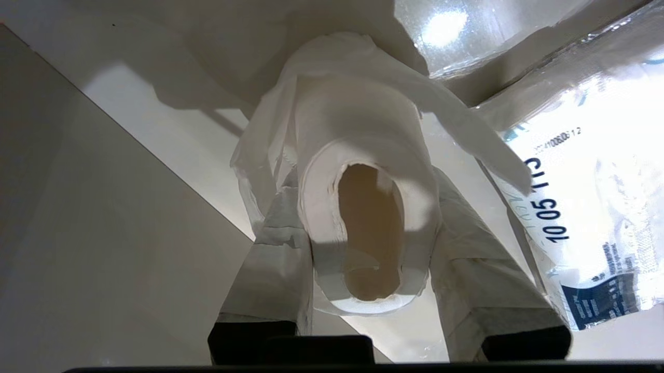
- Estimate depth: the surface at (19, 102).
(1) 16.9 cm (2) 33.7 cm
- 1
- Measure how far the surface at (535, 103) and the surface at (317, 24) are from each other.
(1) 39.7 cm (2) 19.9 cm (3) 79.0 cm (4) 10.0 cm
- 4
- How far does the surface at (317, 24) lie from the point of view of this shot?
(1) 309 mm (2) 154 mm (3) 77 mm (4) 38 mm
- 2
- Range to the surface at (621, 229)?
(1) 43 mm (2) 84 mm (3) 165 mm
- 3
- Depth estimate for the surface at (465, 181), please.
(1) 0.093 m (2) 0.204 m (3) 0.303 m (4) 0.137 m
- 2
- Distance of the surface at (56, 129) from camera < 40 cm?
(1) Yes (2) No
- 1
